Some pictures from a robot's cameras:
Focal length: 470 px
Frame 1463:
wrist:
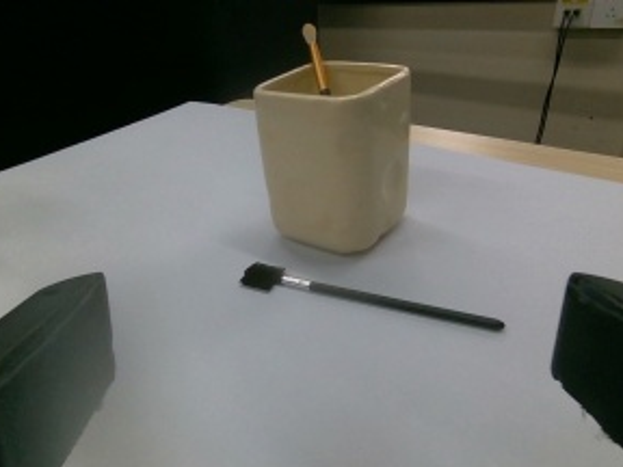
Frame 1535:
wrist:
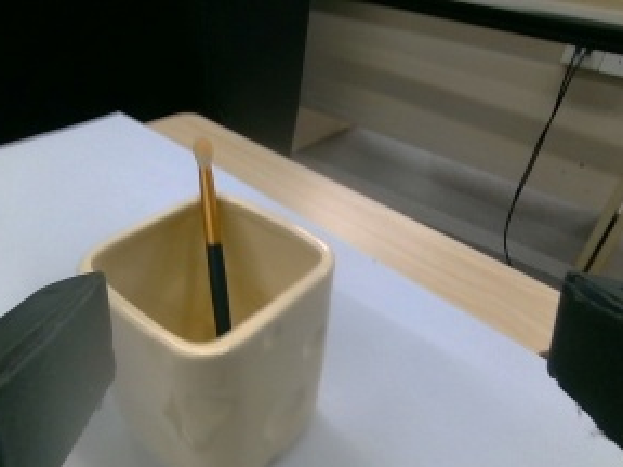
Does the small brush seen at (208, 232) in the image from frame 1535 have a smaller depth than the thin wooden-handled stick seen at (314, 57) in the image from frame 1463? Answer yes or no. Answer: yes
